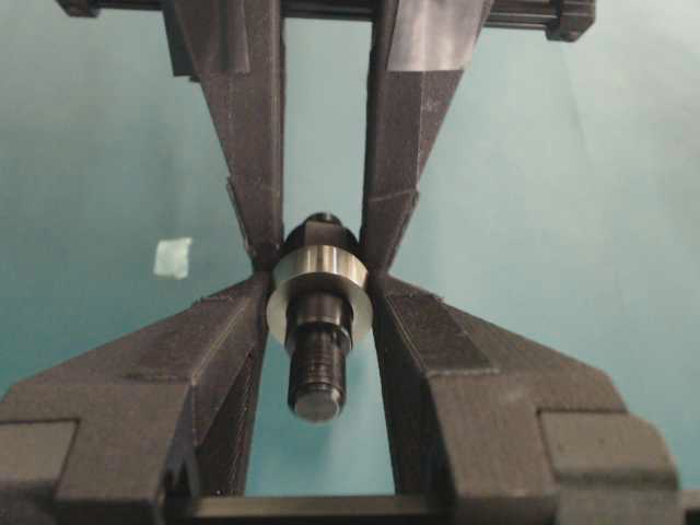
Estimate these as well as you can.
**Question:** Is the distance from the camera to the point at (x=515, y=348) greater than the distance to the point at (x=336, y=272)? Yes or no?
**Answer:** no

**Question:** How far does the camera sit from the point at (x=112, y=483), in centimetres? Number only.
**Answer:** 6.7

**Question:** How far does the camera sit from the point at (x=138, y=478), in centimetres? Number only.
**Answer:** 6.7

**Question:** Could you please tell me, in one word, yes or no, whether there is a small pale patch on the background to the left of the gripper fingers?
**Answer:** Yes

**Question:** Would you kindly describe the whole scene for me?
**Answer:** Dark gripper fingers come in from the left and right and meet around a metal part with a shiny round collar and a dark threaded end. Behind them is a plain teal surface with a small pale patch on the left. Dark bars run across the top and bottom of the view.

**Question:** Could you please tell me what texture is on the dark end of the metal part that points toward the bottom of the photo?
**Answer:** Fine screw threads

